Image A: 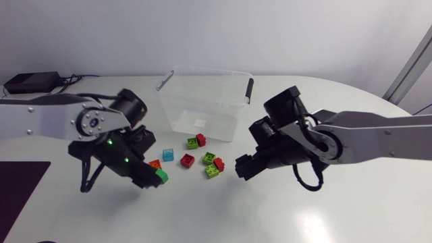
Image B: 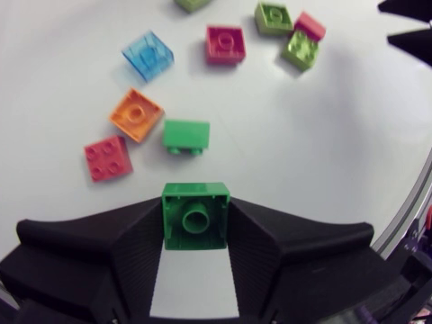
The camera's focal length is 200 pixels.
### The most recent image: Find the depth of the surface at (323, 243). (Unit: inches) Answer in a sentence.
The camera is separated from the surface at (323, 243) by 1.6 inches.

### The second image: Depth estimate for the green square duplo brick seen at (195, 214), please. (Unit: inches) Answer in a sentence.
The green square duplo brick seen at (195, 214) lies at roughly 4.0 inches from the camera.

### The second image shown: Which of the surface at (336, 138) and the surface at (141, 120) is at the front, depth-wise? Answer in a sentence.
Of the surface at (336, 138) and the surface at (141, 120), the one in front from the camera's view is the surface at (141, 120).

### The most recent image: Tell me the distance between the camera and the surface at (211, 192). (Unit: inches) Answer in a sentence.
The camera sees the surface at (211, 192) at a depth of 3.7 inches.

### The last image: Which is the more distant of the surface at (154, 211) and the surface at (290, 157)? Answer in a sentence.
Comparing the surface at (290, 157) and the surface at (154, 211), the more distant object is the surface at (290, 157).

